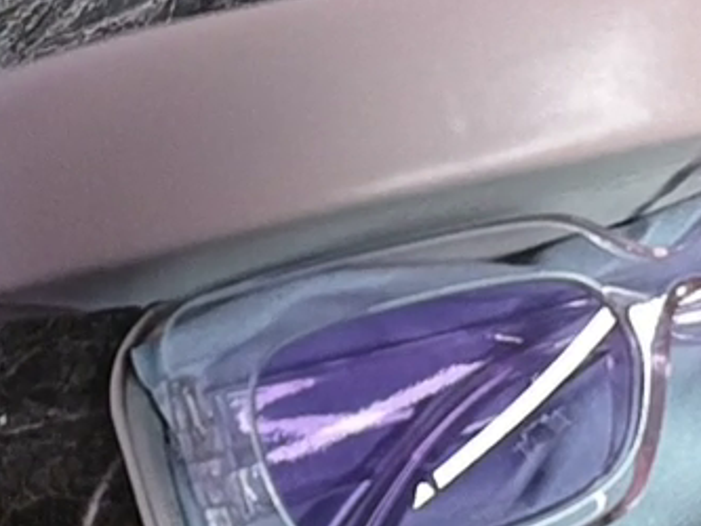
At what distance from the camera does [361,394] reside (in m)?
0.089

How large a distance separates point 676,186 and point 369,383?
5.2cm

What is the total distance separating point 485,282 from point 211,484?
0.143ft

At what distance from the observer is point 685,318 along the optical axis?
0.095 meters

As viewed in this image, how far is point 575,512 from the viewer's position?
8.8 cm

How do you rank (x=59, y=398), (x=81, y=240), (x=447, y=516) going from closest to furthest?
(x=81, y=240), (x=447, y=516), (x=59, y=398)

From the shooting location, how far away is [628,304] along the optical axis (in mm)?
94

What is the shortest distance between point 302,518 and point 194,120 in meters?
0.061

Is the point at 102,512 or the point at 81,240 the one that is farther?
the point at 102,512

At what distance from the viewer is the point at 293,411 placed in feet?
0.290

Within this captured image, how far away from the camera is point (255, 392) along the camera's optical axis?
0.292 feet

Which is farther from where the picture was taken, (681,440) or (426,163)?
(681,440)

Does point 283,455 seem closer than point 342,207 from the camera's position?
No

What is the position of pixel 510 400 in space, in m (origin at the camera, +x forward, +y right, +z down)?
(0.089, 0.020, 0.018)

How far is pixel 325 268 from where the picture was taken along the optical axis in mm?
93

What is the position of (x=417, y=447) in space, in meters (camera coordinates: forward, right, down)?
(0.088, 0.008, 0.023)

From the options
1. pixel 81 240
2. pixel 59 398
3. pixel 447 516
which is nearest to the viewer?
pixel 81 240

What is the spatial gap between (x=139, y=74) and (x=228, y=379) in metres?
0.055

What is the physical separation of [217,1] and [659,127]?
0.417 feet

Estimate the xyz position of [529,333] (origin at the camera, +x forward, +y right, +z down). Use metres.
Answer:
(0.091, 0.023, 0.009)

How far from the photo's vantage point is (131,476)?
10.6 centimetres

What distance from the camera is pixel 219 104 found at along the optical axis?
41mm
